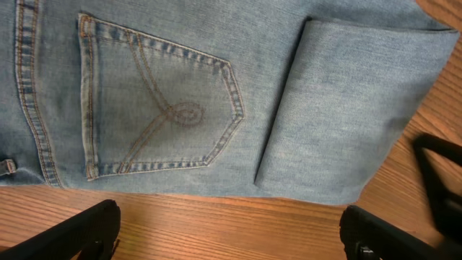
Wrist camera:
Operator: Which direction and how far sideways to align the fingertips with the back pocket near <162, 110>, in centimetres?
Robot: left 6.3
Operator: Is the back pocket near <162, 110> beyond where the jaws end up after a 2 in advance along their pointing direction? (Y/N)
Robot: Y
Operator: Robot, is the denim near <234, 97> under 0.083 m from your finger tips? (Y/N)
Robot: N
